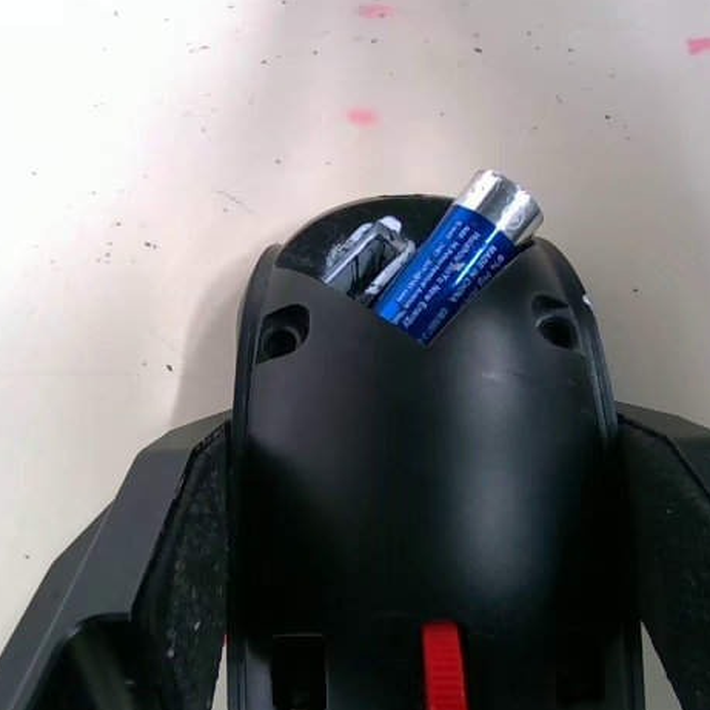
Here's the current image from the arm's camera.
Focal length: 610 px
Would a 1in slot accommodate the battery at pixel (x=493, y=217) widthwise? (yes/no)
yes

